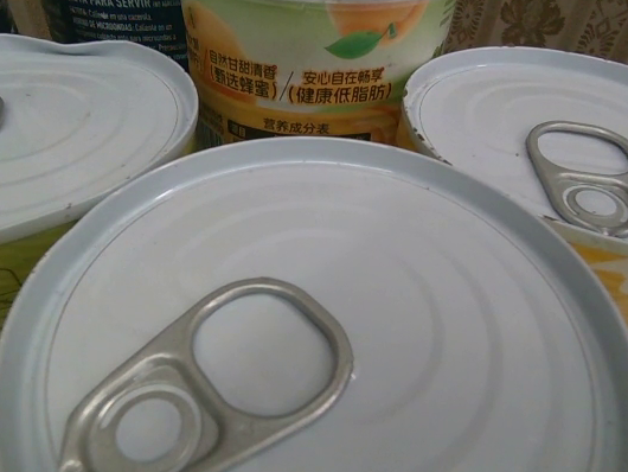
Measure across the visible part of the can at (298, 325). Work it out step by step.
Real span ≈ 7.5 cm
Endpoints: (6, 325), (623, 325)
Span in pixels = 623 - 6 = 617 px
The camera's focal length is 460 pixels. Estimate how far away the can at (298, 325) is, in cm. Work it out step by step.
Distance = focal length × real span / span in pixels = 460 × 7.5 / 617 = 5.6 cm
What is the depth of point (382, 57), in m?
0.10
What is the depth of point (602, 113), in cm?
10.2
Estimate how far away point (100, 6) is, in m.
0.15
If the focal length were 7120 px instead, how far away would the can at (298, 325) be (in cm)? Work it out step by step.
Distance = focal length × real span / span in pixels = 7120 × 7.5 / 617 = 86.5 cm
